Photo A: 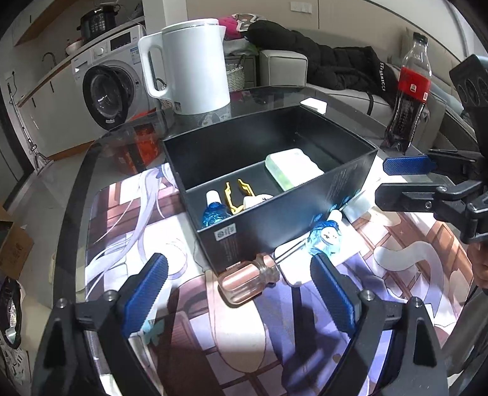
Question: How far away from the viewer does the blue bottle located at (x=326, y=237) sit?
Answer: Around 142 mm.

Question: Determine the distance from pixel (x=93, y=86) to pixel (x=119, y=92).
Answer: Around 286 mm.

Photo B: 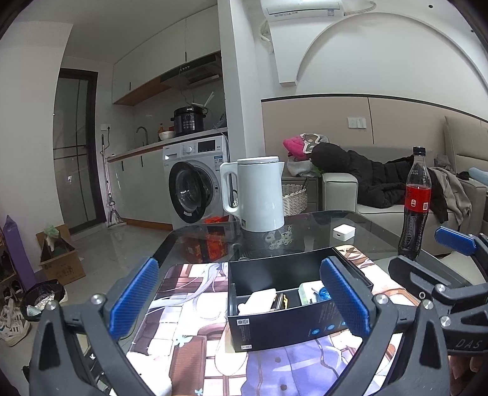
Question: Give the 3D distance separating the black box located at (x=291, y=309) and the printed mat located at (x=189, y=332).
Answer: Around 153 mm.

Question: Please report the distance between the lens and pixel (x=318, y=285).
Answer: Around 269 mm.

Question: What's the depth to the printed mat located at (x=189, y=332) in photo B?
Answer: Around 218 mm.

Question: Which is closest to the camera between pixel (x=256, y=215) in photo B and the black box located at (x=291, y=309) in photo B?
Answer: The black box located at (x=291, y=309) in photo B.

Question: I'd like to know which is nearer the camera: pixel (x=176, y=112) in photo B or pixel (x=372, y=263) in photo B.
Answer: Pixel (x=372, y=263) in photo B.

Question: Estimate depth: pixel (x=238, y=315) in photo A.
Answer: Around 129 mm.

